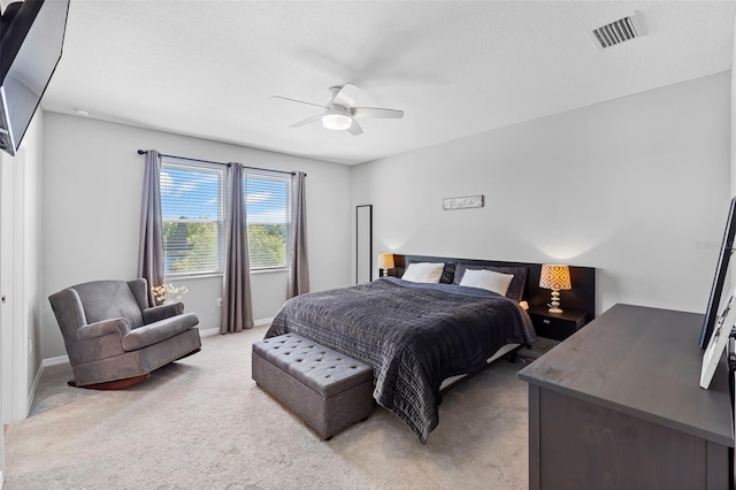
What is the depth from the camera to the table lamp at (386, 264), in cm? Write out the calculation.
Opposite edges: (386, 252), (387, 276)
True size across the view ≈ 38.6 cm
Size in the image = √((387 − 386)² + (276 − 252)²) = 24 px
Focal length ≈ 330 px
Distance = focal length × true size / size in the image = 330 × 38.6 / 24 = 530.8 cm
